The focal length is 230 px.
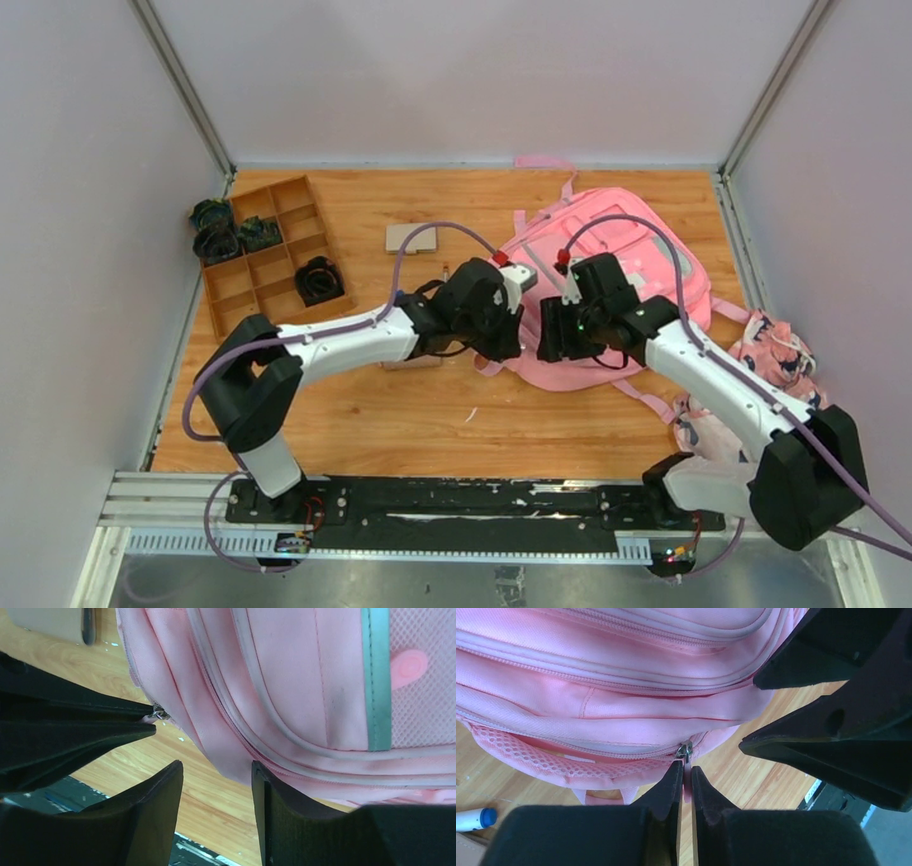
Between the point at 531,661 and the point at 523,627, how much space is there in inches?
0.58

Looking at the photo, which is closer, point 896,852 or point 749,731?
point 749,731

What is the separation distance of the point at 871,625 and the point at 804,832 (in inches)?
4.50

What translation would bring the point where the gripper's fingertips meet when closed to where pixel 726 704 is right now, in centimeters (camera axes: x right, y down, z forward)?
(2.5, -4.0, -0.2)

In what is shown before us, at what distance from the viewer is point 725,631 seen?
0.436ft

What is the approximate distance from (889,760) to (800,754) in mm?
33

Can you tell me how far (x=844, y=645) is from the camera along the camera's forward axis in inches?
4.50

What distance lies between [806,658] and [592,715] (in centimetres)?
12.0

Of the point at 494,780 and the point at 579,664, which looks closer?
the point at 579,664

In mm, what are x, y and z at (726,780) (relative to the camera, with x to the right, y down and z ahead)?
(43, 46, 261)

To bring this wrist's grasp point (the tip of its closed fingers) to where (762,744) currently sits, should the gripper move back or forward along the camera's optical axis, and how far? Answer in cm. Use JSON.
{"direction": "back", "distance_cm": 3.0}

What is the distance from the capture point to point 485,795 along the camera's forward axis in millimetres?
184

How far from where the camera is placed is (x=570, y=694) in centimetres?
11.8

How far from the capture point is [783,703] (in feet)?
0.911

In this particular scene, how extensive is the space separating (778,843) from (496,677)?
0.131 meters

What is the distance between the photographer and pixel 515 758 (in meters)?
0.121

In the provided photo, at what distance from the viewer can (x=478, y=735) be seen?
0.372 ft

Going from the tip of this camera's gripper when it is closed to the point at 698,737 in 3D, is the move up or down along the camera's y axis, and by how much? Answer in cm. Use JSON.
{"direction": "up", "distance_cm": 2.0}

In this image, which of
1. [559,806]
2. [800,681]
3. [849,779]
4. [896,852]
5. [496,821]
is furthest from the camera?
[896,852]

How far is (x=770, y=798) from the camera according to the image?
0.284 metres

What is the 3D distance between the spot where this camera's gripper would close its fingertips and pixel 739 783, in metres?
0.136

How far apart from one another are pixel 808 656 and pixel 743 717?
0.051 meters

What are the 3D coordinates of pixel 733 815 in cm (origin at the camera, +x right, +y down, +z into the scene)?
(0.7, 1.1, 3.4)

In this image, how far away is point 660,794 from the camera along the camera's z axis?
91 mm

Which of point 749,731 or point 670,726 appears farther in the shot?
point 749,731

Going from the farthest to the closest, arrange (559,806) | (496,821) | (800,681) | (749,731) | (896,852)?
(896,852) → (749,731) → (496,821) → (800,681) → (559,806)

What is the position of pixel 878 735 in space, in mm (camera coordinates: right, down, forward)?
(51, -1, 62)
